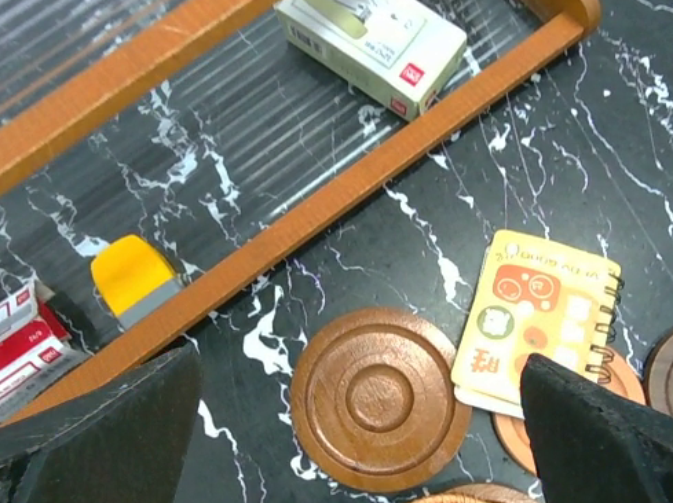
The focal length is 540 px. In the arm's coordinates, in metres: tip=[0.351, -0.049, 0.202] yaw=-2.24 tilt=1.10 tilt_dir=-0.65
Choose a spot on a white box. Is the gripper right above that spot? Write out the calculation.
White box: at (375, 35)
Going straight down, the gripper lands at: (374, 400)
Error right in the picture ≈ 0.002 m
Error up in the picture ≈ 0.222 m
Picture right, in the arm's axes = (cos(yaw), sin(yaw)) = (cos(-2.24), sin(-2.24)) = (-0.620, -0.784)
Picture up, in the arm's axes = (-sin(yaw), cos(yaw)) = (0.784, -0.620)
Move = error right × picture right + error up × picture up = 0.002 × (-0.620, -0.784) + 0.222 × (0.784, -0.620) = (0.173, -0.139) m
New position = tip + move = (0.351, -0.049) + (0.173, -0.139) = (0.524, -0.188) m
Length of the move = √(0.173² + (-0.139)²) = 0.222 m
Lined up (within 0.02 m)? 0.222 ≥ 0.02, so no
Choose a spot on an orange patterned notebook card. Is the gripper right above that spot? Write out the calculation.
Orange patterned notebook card: at (540, 316)
Going straight down, the gripper lands at: (374, 400)
Error right in the picture ≈ 0.099 m
Error up in the picture ≈ 0.048 m
Picture right, in the arm's axes = (cos(yaw), sin(yaw)) = (cos(-2.24), sin(-2.24)) = (-0.620, -0.784)
Picture up, in the arm's axes = (-sin(yaw), cos(yaw)) = (0.784, -0.620)
Move = error right × picture right + error up × picture up = 0.099 × (-0.620, -0.784) + 0.048 × (0.784, -0.620) = (-0.024, -0.107) m
New position = tip + move = (0.351, -0.049) + (-0.024, -0.107) = (0.327, -0.156) m
Length of the move = √((-0.024)² + (-0.107)²) = 0.110 m
Lined up (within 0.02 m)? 0.110 ≥ 0.02, so no
